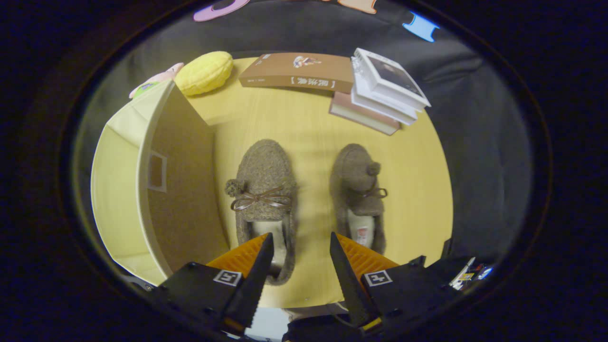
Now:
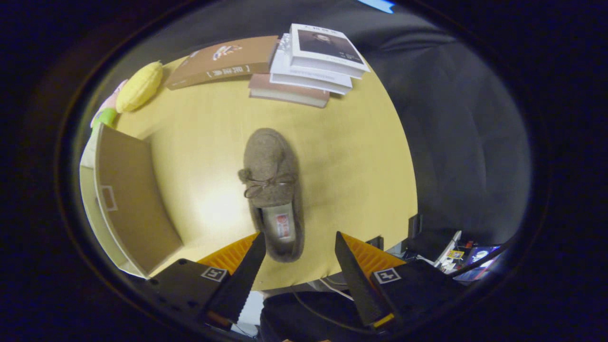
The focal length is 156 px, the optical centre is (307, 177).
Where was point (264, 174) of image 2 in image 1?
[361, 185]
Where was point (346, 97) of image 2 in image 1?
[409, 128]
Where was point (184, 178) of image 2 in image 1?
hidden
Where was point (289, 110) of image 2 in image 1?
[364, 133]
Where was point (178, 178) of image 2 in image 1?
hidden
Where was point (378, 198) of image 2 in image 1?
[425, 223]
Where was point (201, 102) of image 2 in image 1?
[277, 106]
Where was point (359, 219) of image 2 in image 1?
[410, 241]
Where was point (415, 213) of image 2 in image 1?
[449, 236]
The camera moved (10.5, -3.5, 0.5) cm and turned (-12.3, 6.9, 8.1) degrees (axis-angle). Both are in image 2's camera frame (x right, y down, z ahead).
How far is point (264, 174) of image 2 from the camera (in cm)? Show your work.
Same point in image 1: (361, 185)
Lens distortion: small
Corrected for the turn = (361, 185) rotated by (12.3, -6.9, -8.1) degrees = (340, 145)
Shift in x = 340 − 264 = 76 px
Pixels from centre = 340 − 307 = 33 px
Depth = (focal length × move right − pixels from centre × move ahead) ÷ shift = (156 × 10.5 − 33 × 0.5) ÷ 76 = (1638 − 16.5) ÷ 76 = 1621.5 ÷ 76 = 21.3 cm
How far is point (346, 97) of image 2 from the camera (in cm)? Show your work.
Same point in image 1: (409, 128)
Lens distortion: too large to triangulate
Depth by eye ≈ 33.8 cm
